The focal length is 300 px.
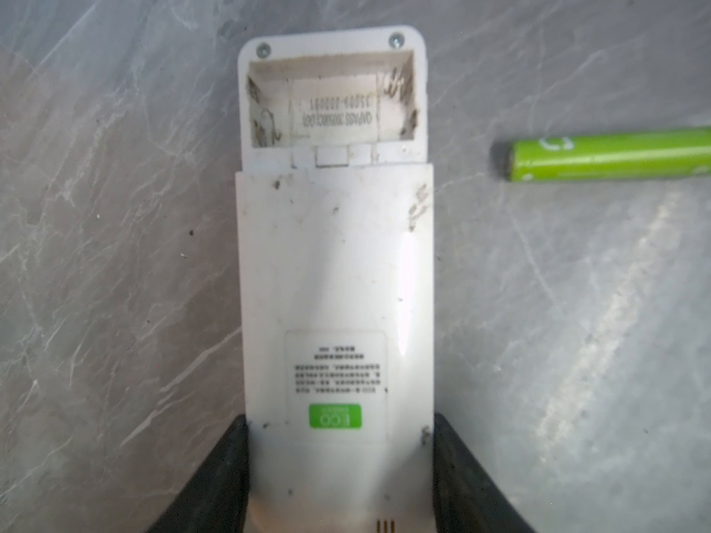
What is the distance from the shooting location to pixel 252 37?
10.6 centimetres

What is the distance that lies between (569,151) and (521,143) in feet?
0.035

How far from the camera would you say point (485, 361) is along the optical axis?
0.308 ft

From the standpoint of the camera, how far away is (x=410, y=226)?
81 mm

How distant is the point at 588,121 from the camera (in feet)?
0.271

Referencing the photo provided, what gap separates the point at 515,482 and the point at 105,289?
0.180 metres

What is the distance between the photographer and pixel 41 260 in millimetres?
147

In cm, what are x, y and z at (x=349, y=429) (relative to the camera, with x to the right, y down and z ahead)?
(-0.2, 4.3, 8.6)

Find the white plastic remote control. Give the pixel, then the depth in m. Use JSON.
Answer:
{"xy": [337, 258], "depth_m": 0.082}

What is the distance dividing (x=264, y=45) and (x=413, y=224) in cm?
6.3

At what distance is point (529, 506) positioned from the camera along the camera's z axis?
0.308 ft

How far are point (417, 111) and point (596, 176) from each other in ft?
0.156

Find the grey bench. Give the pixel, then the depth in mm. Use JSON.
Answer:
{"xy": [85, 232], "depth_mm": 137}

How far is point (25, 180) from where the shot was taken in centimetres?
14.7

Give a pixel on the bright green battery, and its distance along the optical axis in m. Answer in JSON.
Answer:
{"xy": [621, 152], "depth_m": 0.075}

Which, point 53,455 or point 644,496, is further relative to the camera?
point 53,455

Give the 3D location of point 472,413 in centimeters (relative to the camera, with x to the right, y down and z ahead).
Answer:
(3.6, 4.3, 9.6)

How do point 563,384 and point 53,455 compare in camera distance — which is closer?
point 563,384

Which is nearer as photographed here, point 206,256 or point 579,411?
point 579,411

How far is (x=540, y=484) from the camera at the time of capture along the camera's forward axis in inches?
3.64
